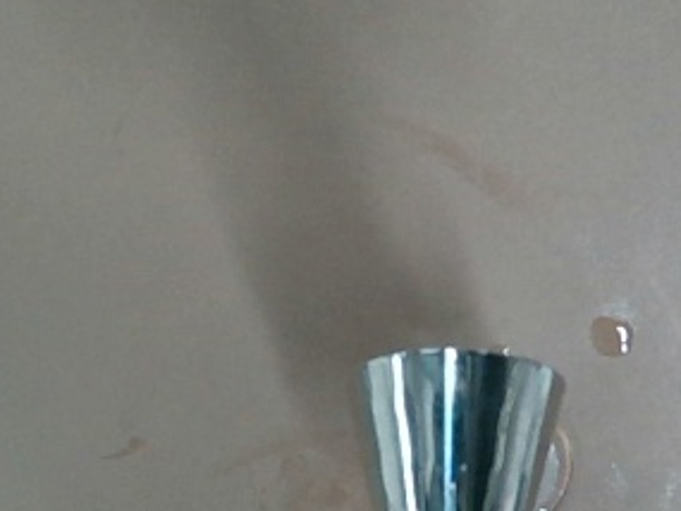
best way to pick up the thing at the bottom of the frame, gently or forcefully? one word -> Gently
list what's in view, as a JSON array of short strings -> ["shiny metal tapered object", "grey-brown surface", "liquid droplet", "reddish-brown smears", "shadow"]
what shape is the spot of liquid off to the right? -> It's a small, roughly round blob.
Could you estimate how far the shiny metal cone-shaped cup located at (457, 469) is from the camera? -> about 0.145 meters
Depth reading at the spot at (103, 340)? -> about 0.377 meters
